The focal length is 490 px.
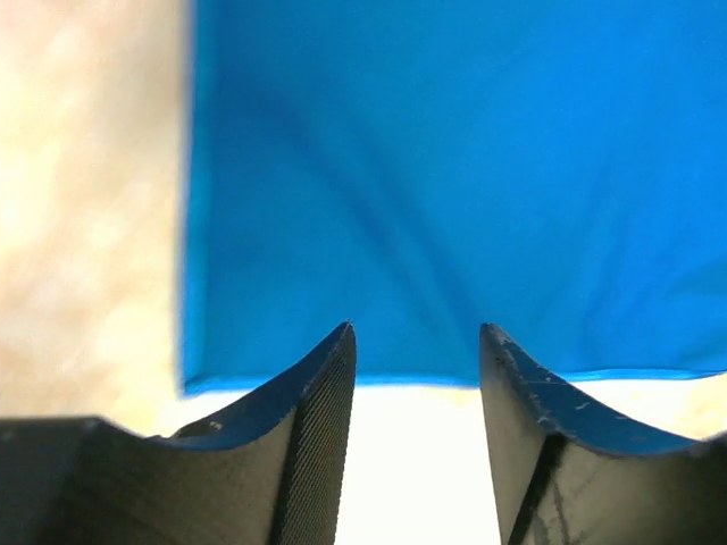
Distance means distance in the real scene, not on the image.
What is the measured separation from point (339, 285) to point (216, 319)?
61 millimetres

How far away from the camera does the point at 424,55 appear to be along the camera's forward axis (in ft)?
0.754

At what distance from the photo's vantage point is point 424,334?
0.285 m

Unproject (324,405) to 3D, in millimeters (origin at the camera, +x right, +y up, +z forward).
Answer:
(-7, -26, 96)

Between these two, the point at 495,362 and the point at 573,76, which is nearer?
the point at 495,362

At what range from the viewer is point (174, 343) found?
24.2 centimetres

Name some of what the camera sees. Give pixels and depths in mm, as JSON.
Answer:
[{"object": "napkin", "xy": [531, 170], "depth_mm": 269}]

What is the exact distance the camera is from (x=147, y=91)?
203mm

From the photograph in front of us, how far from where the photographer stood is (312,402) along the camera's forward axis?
91 mm

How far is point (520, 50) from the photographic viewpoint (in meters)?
0.243

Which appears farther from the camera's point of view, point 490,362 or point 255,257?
point 255,257

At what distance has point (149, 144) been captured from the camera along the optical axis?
0.689 ft

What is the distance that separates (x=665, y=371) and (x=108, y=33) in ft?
1.324

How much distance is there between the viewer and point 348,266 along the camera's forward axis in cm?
25.5

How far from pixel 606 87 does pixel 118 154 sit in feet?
0.819

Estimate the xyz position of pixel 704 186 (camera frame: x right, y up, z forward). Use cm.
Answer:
(23.9, 6.0, 31.7)

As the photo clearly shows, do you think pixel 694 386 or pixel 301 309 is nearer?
pixel 301 309

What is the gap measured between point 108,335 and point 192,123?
0.102 meters
